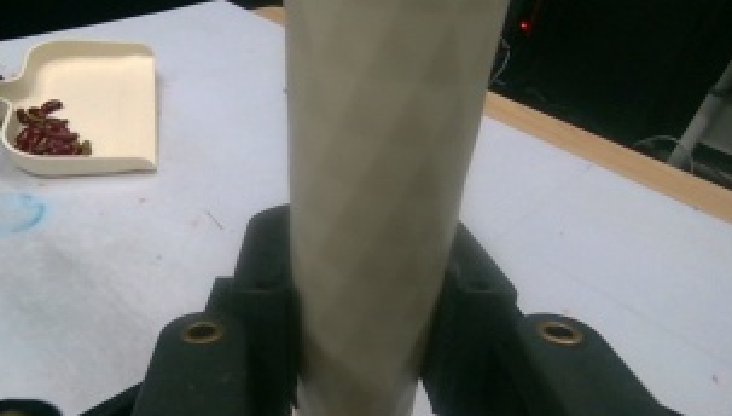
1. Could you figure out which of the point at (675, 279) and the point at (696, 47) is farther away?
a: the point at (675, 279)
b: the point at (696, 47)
b: the point at (696, 47)
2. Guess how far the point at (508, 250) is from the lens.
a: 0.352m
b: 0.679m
a: 0.352m
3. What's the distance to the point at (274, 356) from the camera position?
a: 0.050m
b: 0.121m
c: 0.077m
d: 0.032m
c: 0.077m
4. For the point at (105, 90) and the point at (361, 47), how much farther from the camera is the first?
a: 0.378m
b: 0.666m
a: 0.378m
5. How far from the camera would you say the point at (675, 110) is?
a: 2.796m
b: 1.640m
b: 1.640m
